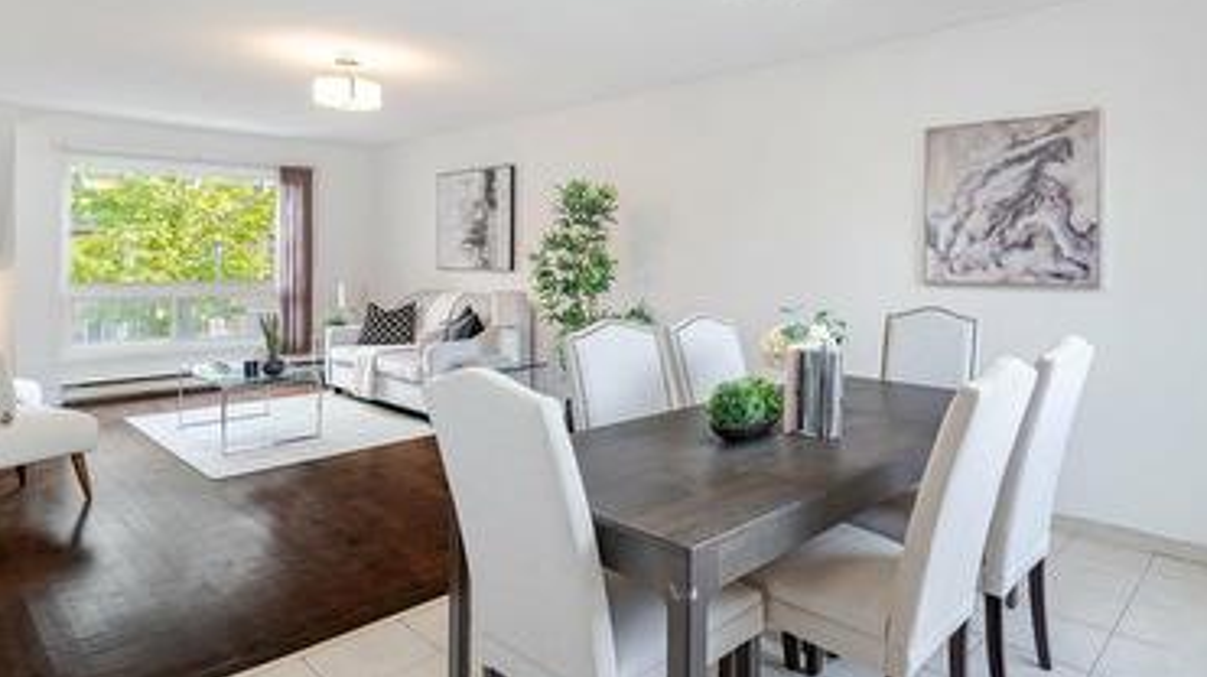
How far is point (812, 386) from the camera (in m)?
2.098
